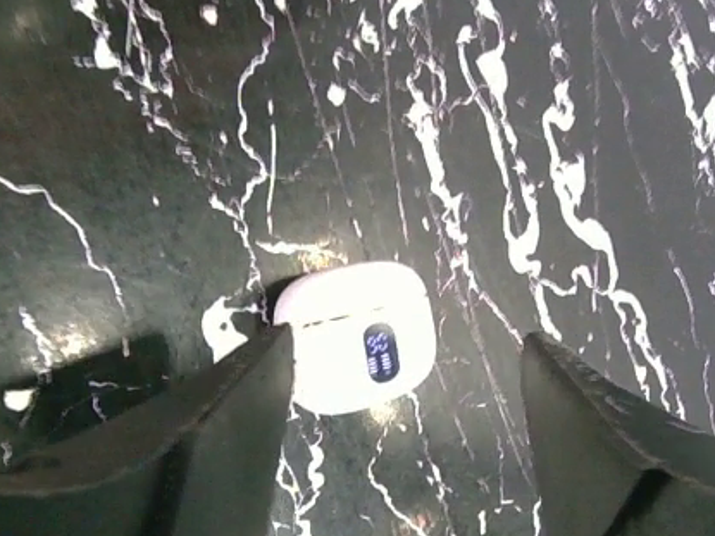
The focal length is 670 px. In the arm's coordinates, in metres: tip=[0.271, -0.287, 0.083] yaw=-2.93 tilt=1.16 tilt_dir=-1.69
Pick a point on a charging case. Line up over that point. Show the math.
Charging case: pixel (360, 319)
Where the gripper would land: (263, 354)
Gap right in the picture ≈ 0.021 m
Gap up in the picture ≈ 0.011 m
Picture right, in the arm's axes = (cos(yaw), sin(yaw)) = (cos(-2.93), sin(-2.93)) = (-0.978, -0.210)
Picture up, in the arm's axes = (-sin(yaw), cos(yaw)) = (0.210, -0.978)
Move = gap right * picture right + gap up * picture up = 0.021 * (-0.978, -0.210) + 0.011 * (0.210, -0.978) = (-0.018, -0.015) m
Target = tip + move = (0.271, -0.287) + (-0.018, -0.015) = (0.253, -0.302) m
Distance to move = sqrt((-0.018)^2 + (-0.015)^2) = 0.023 m
Lined up before the move (within 0.02 m)? 0.023 >= 0.02, so no
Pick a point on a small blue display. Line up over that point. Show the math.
Small blue display: pixel (383, 362)
Where the gripper would land: (263, 354)
Gap right in the picture ≈ 0.029 m
Gap up in the picture ≈ -0.002 m
Picture right, in the arm's axes = (cos(yaw), sin(yaw)) = (cos(-2.93), sin(-2.93)) = (-0.978, -0.210)
Picture up, in the arm's axes = (-sin(yaw), cos(yaw)) = (0.210, -0.978)
Move = gap right * picture right + gap up * picture up = 0.029 * (-0.978, -0.210) + (-0.002) * (0.210, -0.978) = (-0.029, -0.004) m
Target = tip + move = (0.271, -0.287) + (-0.029, -0.004) = (0.242, -0.291) m
Distance to move = sqrt((-0.029)^2 + (-0.004)^2) = 0.029 m
Lined up before the move (within 0.02 m)? 0.029 >= 0.02, so no
